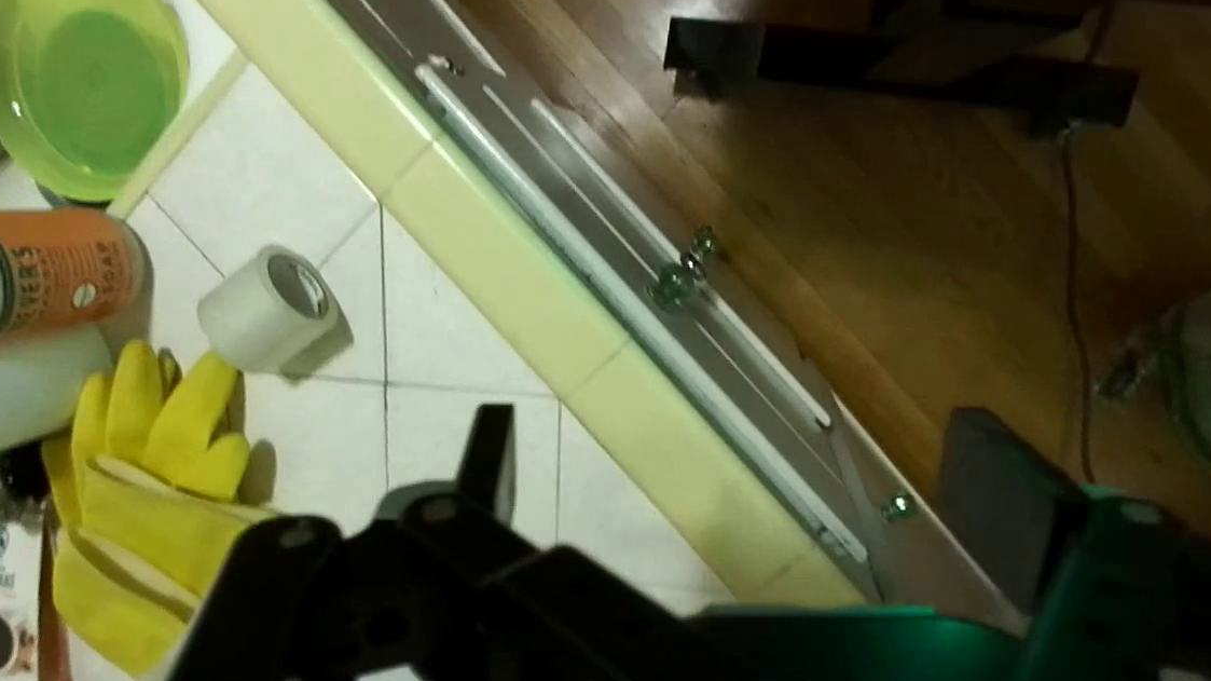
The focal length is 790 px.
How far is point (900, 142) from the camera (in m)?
1.25
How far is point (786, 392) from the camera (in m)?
0.81
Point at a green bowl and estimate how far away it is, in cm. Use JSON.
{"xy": [96, 84], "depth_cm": 61.5}
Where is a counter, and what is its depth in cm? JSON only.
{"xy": [462, 331], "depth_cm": 46.4}
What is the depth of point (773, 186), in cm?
129.4
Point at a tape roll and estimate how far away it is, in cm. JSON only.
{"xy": [267, 305], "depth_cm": 42.7}
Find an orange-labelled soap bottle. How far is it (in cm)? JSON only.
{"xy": [57, 268], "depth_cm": 42.7}
